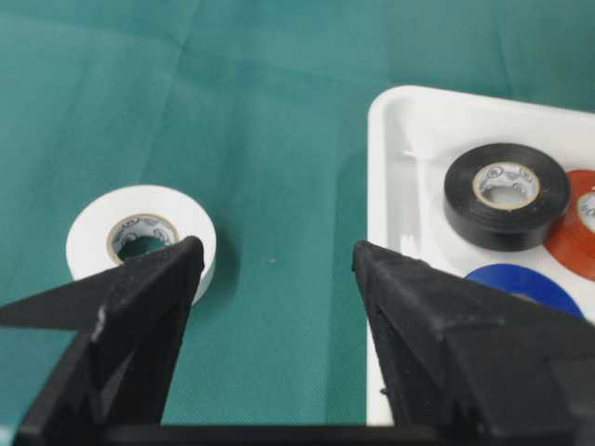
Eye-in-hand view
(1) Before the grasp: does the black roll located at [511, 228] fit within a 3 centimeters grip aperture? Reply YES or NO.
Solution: NO.
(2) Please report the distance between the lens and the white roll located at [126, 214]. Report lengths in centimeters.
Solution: 32.5
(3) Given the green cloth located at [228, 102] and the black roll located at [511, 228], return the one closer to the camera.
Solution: black roll
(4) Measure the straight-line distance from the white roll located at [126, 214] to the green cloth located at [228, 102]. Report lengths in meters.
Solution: 0.123
